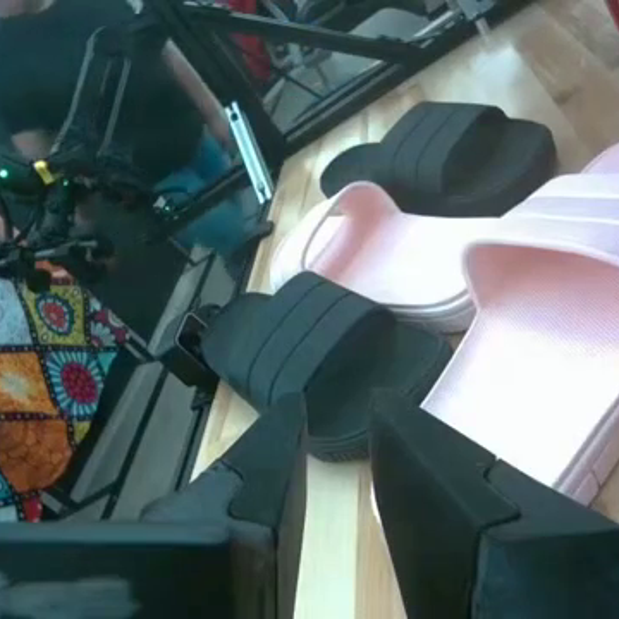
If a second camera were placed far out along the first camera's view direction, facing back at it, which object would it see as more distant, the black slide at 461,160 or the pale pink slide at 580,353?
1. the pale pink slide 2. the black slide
1
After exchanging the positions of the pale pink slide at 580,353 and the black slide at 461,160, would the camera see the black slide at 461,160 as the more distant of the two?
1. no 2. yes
1
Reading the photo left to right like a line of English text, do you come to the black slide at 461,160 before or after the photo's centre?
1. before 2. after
2
